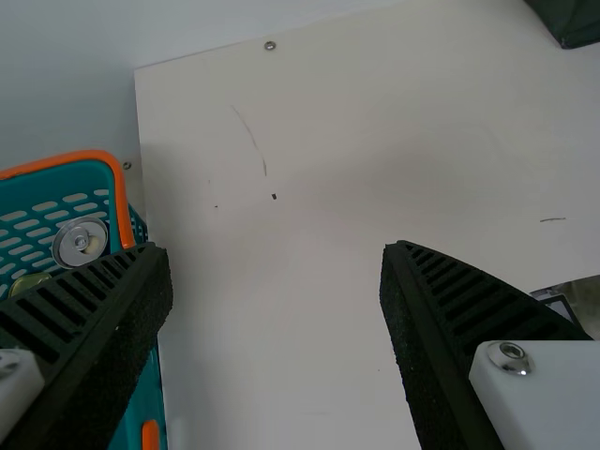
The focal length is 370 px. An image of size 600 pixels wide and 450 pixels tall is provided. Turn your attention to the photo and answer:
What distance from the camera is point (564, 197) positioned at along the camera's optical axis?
335 millimetres

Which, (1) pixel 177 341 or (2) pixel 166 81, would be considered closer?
(1) pixel 177 341

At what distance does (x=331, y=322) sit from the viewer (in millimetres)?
307

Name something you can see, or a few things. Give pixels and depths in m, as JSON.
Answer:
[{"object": "can", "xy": [82, 242], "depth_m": 0.343}]

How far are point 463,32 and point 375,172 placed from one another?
221mm

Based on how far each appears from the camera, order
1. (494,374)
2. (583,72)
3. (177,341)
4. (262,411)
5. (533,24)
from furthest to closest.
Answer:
(533,24) → (583,72) → (177,341) → (262,411) → (494,374)

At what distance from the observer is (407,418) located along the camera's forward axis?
274 millimetres

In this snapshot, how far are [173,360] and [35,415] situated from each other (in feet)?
0.871

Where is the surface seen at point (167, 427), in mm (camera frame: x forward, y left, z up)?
(285, 104, -164)

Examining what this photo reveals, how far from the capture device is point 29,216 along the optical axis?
0.391 m

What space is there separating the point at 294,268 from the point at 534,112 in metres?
0.297

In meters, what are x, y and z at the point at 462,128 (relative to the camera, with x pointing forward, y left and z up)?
(0.374, -0.167, 0.093)

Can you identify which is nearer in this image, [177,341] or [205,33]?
[177,341]

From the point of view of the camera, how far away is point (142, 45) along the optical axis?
42.1cm

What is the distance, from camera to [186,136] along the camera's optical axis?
15.71 inches

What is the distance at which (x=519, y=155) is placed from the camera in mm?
356

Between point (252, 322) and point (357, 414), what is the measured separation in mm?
110

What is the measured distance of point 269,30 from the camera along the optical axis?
0.445m
